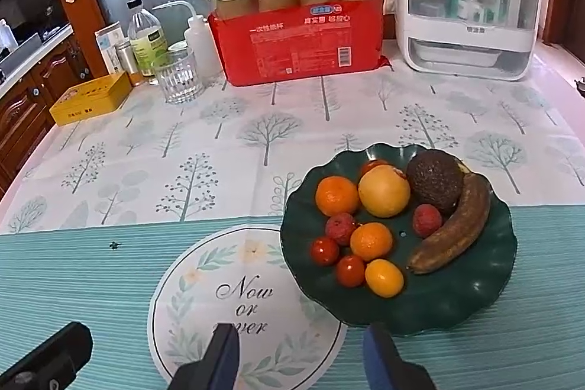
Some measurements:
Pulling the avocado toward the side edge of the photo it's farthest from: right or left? left
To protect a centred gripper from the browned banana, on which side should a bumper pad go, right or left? right
